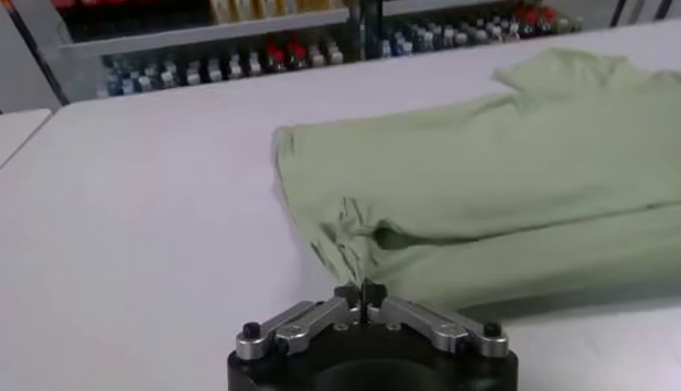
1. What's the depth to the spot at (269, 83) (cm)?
approx. 57.3 cm
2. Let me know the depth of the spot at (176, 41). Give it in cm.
approx. 114.2 cm
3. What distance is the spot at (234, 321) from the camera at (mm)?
approx. 252 mm
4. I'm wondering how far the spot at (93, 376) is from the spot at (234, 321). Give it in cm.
approx. 9.2 cm
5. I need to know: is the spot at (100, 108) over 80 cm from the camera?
no
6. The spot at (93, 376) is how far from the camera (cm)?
approx. 22.7 cm
